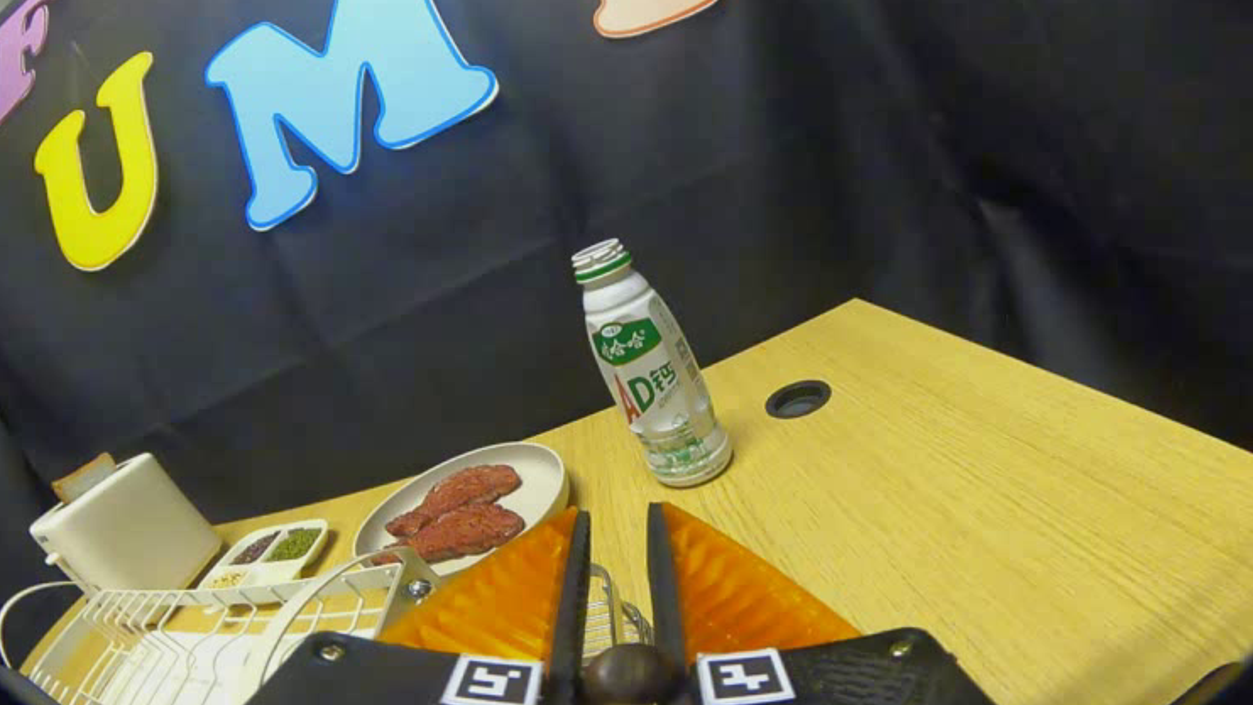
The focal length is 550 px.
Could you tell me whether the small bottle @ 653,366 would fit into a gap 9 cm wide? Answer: Yes
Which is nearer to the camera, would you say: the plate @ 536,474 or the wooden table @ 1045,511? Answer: wooden table
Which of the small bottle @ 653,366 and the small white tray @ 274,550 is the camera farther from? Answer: small white tray
